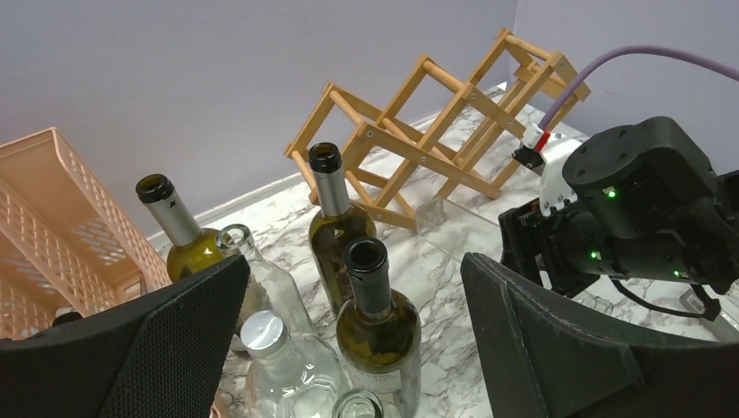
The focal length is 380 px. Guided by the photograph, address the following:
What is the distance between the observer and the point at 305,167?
1.727 ft

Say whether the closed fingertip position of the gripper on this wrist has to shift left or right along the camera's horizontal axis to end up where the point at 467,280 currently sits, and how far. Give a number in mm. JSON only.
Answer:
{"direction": "right", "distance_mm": 44}

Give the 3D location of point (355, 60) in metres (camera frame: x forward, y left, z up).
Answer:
(0.699, 0.033, 0.284)

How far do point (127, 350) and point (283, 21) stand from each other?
621mm

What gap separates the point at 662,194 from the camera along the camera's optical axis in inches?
9.54

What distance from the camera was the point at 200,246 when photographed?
1.226ft

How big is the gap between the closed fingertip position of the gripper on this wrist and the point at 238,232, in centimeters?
20.4

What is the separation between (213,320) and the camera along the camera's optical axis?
11.5cm

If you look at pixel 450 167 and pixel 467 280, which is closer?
pixel 467 280

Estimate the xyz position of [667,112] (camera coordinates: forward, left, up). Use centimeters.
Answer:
(66.5, -52.4, 18.0)

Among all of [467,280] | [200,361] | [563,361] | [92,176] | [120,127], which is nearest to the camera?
[563,361]

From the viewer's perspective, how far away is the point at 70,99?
509 mm

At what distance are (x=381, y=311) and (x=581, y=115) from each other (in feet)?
2.471

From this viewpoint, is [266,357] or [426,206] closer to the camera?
[266,357]

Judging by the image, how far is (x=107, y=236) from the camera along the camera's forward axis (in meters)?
0.552

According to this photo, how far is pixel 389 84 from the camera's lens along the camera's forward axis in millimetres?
773

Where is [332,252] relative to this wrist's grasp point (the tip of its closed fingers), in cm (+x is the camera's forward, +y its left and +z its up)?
(24.0, 3.5, -2.2)

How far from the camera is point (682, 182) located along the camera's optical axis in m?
0.234

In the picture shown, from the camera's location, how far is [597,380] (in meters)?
0.064

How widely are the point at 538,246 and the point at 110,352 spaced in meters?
0.355

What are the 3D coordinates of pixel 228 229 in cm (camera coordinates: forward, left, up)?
(32.3, 12.4, -1.4)

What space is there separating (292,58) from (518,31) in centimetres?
54.6

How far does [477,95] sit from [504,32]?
0.599 feet

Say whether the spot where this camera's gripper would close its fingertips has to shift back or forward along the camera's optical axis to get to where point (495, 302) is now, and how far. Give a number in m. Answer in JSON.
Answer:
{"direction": "back", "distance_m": 0.034}

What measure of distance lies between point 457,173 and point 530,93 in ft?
0.505

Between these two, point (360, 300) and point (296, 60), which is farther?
point (296, 60)

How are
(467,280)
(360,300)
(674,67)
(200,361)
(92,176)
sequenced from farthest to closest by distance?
(674,67) → (92,176) → (360,300) → (467,280) → (200,361)
